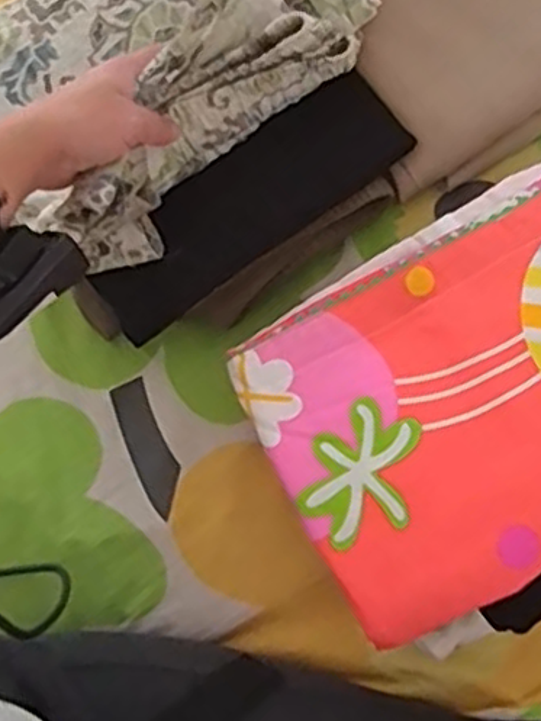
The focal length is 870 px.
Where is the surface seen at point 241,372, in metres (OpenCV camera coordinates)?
(-0.018, 0.006, 0.561)

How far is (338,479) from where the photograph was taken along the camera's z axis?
1.761 ft

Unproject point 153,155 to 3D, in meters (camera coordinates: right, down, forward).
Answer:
(-0.079, -0.140, 0.586)

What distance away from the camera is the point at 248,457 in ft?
2.049

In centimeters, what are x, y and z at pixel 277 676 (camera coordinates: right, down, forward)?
(0.6, 19.7, 56.7)

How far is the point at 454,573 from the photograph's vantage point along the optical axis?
517 mm

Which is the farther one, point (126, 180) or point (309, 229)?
point (309, 229)

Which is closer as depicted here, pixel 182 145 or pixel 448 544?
pixel 448 544

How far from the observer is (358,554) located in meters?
0.527

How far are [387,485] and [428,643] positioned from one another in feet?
0.387

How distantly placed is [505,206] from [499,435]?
156mm

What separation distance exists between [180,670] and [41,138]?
1.097ft

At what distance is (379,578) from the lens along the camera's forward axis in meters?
0.524

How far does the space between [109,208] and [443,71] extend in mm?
262

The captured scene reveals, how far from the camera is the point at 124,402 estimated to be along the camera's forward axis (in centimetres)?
64.8

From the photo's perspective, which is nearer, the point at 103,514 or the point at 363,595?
the point at 363,595

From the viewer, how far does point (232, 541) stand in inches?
24.35

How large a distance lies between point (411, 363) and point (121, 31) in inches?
12.95

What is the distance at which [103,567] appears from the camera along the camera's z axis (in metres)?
0.632

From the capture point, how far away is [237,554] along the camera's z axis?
0.619 m

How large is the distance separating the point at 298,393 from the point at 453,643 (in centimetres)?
19.2
